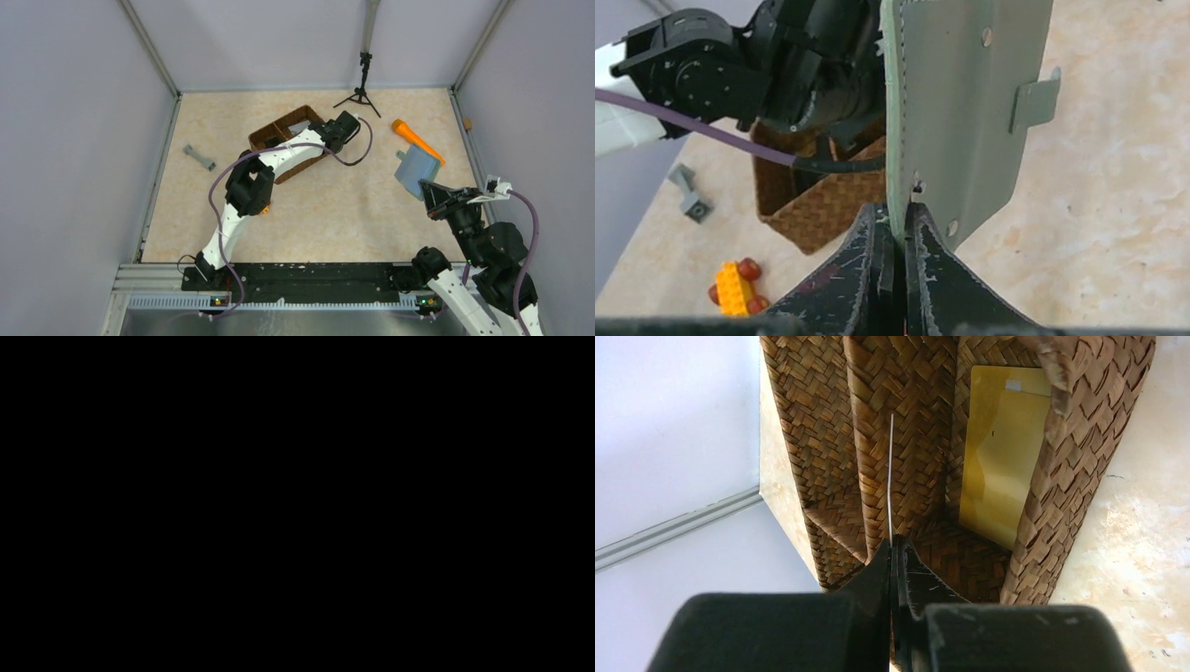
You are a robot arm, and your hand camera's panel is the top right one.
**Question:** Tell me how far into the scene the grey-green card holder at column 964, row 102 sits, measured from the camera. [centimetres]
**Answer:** 15.8 centimetres.

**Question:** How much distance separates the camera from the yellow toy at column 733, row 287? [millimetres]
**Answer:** Looks like 633 millimetres.

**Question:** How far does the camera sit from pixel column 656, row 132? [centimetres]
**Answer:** I'd say 35.1 centimetres.

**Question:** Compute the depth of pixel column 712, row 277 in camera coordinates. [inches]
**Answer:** 28.2 inches from the camera.

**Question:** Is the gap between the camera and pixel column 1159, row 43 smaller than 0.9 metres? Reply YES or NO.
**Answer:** YES

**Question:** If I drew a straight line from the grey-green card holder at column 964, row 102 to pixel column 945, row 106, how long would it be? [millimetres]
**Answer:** It's about 12 millimetres.

